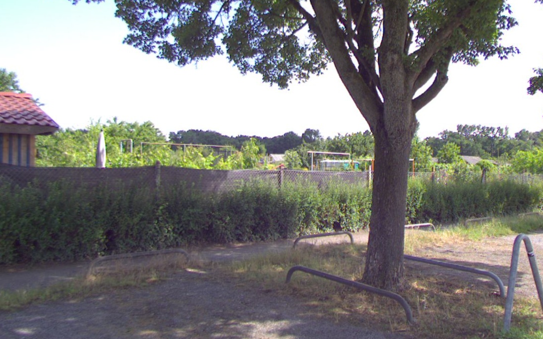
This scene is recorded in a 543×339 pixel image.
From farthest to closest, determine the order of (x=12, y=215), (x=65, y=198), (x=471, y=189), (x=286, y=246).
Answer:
(x=471, y=189), (x=286, y=246), (x=65, y=198), (x=12, y=215)

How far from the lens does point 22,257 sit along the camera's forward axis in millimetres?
8039

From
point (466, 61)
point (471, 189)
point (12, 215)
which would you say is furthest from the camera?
point (471, 189)

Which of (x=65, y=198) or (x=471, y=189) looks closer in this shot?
(x=65, y=198)

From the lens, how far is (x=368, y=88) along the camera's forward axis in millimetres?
5836

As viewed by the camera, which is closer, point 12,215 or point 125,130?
point 12,215

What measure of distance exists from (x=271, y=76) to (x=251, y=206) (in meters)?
2.64

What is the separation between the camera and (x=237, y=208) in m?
10.4

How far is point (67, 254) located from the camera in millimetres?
8319

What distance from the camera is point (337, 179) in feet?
42.7

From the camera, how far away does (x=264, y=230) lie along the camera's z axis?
35.5ft

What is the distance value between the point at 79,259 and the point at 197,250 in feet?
6.59

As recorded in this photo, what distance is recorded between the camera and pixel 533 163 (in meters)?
34.3

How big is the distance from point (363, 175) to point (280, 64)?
35.2 m

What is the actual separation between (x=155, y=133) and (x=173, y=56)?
35.1 metres

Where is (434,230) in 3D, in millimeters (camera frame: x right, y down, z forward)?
(3898, 1409, 11703)

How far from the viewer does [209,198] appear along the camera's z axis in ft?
34.4

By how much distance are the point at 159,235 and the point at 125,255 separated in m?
0.74

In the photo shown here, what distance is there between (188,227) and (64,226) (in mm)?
2304

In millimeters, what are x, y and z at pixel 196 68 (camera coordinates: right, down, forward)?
(-1364, -1774, 9138)

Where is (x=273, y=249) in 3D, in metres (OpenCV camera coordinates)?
(0.04, 1.46, 9.48)

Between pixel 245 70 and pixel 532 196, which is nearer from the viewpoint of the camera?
pixel 245 70

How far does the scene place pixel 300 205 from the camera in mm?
11419
